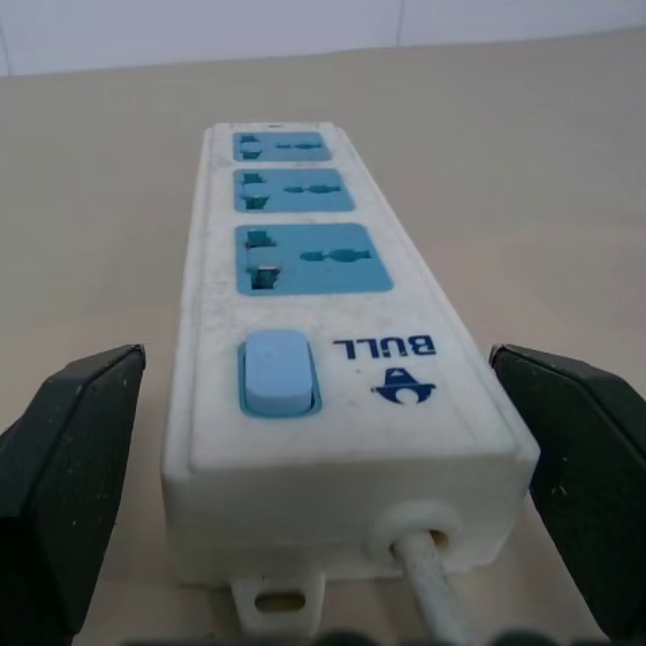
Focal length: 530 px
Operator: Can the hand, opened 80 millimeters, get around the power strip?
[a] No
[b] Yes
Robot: b
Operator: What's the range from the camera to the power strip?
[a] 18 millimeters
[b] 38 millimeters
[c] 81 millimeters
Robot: c
